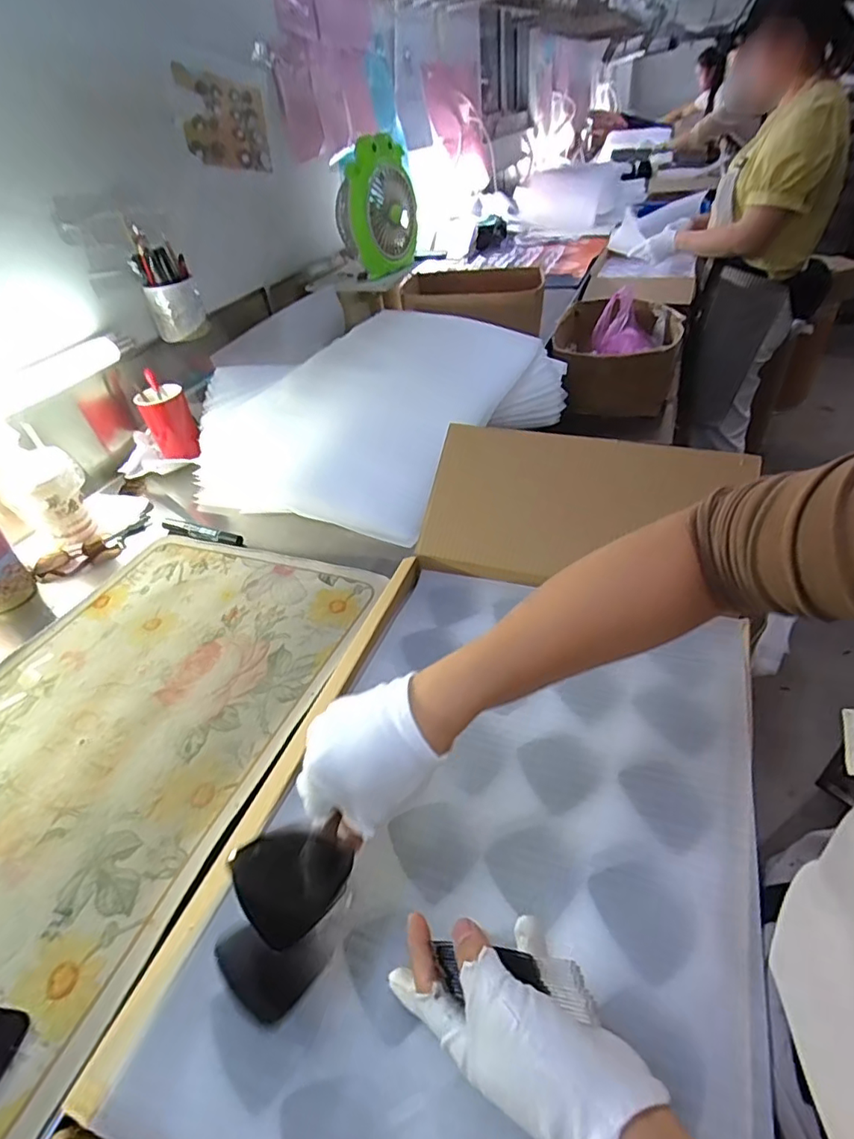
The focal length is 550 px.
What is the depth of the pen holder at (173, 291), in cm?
94.0
